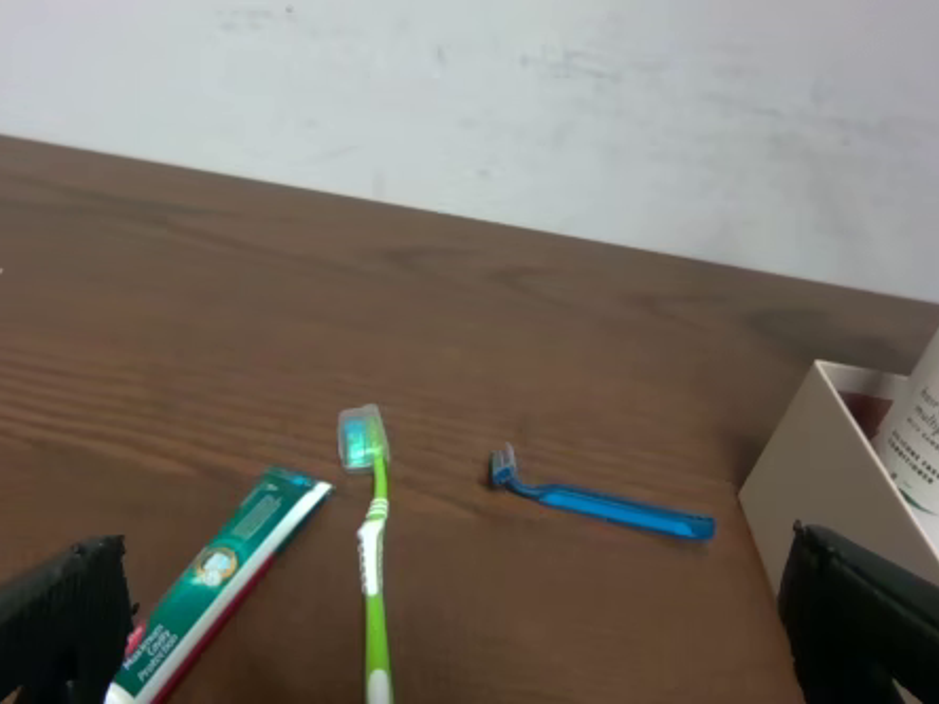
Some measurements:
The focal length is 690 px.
Looking at this photo directly, which side of the picture is the toothpaste tube on, left or right?
(A) right
(B) left

B

Could a small rightward step, from the camera's view, help line the gripper up with the toothpaste tube?
(A) yes
(B) no

B

